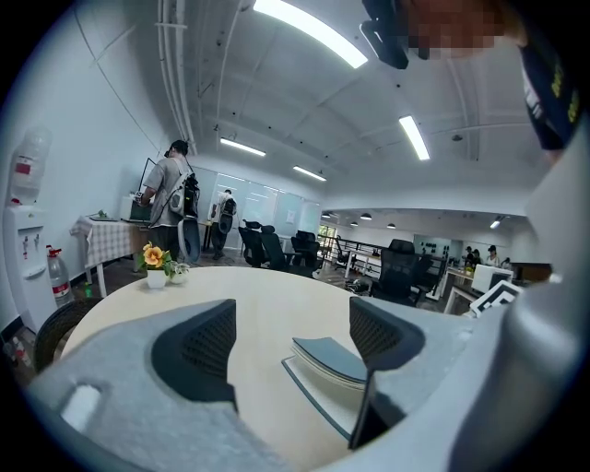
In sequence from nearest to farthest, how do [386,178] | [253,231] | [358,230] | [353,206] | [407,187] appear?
[253,231] → [407,187] → [386,178] → [353,206] → [358,230]

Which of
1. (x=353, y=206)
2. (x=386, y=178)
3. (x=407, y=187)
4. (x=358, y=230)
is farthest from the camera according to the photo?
(x=358, y=230)

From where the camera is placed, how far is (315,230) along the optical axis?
19.129 ft

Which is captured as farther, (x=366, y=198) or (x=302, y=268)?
(x=366, y=198)

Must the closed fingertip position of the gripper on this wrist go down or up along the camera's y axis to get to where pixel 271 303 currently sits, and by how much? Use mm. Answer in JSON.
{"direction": "down", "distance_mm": 200}

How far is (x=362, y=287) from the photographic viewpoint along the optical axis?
2491mm

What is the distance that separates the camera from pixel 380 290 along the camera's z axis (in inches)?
60.00

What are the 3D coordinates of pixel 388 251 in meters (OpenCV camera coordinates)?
(1.226, 0.242, 1.597)

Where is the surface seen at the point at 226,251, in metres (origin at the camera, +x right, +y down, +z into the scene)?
(-2.032, 0.560, 3.925)

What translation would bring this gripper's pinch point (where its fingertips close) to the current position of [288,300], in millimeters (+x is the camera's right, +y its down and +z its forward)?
(-31, 210, 401)

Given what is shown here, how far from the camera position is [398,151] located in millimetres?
2937

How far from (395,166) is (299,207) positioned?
141.80 inches

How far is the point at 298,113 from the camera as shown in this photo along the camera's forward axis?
266.9 centimetres

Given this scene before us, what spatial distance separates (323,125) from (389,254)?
10.767 ft

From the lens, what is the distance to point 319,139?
11.590 feet

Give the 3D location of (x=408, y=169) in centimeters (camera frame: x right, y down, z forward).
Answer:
(326.4, -180.9, 309.5)

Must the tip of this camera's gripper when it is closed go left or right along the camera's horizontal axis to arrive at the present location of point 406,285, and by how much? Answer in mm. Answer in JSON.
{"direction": "right", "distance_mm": 1379}

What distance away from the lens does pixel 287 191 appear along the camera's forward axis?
5033mm

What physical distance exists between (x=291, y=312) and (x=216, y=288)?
29.6 centimetres

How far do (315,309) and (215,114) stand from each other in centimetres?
443.4

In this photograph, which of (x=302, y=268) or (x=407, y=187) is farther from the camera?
(x=407, y=187)

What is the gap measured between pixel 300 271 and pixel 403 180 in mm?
3829

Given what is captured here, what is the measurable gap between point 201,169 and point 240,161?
1.24 metres

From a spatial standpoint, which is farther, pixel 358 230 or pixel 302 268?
pixel 358 230

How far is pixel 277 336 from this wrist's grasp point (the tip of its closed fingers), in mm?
292

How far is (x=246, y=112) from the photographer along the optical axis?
8.901 ft

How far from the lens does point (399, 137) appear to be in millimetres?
2467
